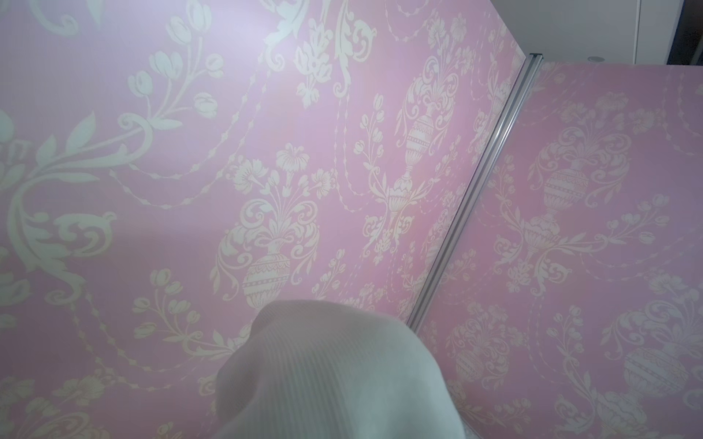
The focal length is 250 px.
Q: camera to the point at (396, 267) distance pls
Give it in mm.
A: 680
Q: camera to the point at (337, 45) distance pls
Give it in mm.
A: 332
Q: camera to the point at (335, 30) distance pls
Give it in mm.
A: 322
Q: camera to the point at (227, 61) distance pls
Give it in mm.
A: 265
